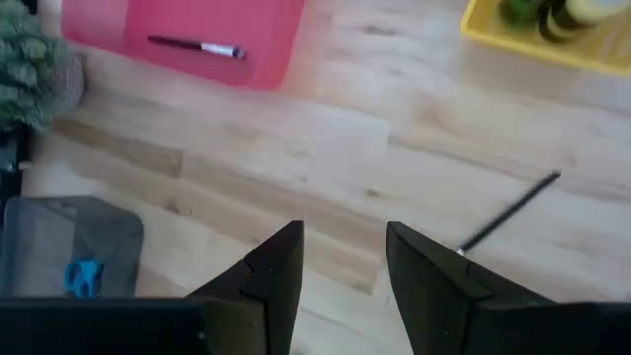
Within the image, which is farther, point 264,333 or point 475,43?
point 475,43

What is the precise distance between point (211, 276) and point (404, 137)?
0.928ft

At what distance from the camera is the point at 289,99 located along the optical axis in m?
0.345

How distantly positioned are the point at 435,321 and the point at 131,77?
462mm

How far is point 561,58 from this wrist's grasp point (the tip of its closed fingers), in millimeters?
215

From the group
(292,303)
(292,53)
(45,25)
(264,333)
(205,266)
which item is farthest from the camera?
(45,25)

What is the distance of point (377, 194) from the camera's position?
1.062ft

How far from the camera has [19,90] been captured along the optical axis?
1.116ft

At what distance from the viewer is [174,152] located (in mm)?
401

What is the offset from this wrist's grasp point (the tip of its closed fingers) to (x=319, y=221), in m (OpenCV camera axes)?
(-0.007, 0.026, 0.236)

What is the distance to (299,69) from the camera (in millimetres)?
339

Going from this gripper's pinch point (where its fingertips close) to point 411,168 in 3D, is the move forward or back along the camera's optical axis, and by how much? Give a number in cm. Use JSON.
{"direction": "forward", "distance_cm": 20.1}

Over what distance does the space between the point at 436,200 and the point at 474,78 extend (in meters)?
0.116

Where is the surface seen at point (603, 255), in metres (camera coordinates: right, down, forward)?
(0.240, 0.063, 0.267)

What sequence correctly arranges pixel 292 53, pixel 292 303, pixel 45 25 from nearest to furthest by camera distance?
pixel 292 303 < pixel 292 53 < pixel 45 25

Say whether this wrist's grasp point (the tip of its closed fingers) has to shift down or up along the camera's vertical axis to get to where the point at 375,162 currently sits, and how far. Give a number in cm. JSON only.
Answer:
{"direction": "up", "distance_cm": 3.6}

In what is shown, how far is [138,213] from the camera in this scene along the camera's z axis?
1.406 ft

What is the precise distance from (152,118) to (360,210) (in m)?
0.287

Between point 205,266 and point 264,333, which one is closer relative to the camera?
point 264,333

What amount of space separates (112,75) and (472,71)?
17.07 inches

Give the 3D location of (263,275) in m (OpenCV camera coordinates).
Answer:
(-0.011, 0.020, 0.068)

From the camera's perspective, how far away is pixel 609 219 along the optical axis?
263mm

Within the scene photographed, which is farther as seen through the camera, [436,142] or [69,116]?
[69,116]

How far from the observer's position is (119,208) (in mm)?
434

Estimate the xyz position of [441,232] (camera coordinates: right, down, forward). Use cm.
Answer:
(11.9, 5.0, 30.7)

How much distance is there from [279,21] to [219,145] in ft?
0.505

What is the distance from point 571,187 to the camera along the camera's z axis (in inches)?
10.62
